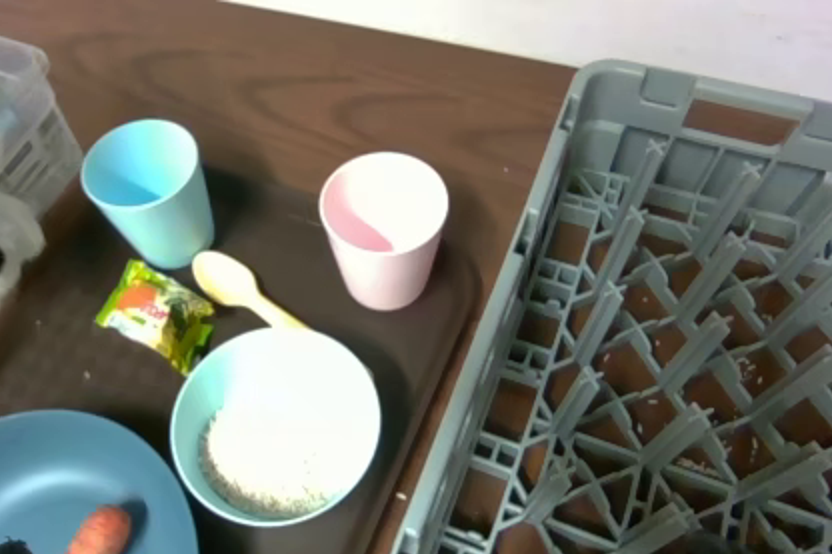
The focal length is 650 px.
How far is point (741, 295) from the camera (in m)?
0.41
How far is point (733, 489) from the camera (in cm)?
36.0
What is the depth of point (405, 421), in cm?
41.2
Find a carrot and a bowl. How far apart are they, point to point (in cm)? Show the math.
Carrot: pixel (101, 539), depth ≈ 36.7 cm
Bowl: pixel (283, 377), depth ≈ 40.9 cm
Gap across the image ≈ 13.5 cm
Depth gap = 40.9 − 36.7 = 4.2 cm
Distance = √(gap across the image² + depth gap²) = √(13.5² + 4.2²) = 14.1 cm
